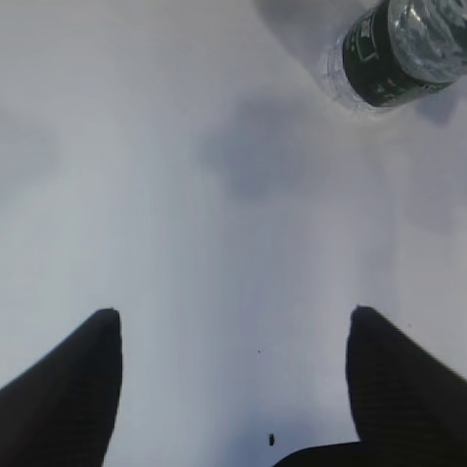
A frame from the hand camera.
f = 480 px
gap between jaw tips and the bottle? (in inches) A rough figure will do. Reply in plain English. The distance separating the bottle from the fingertips is 7 in.
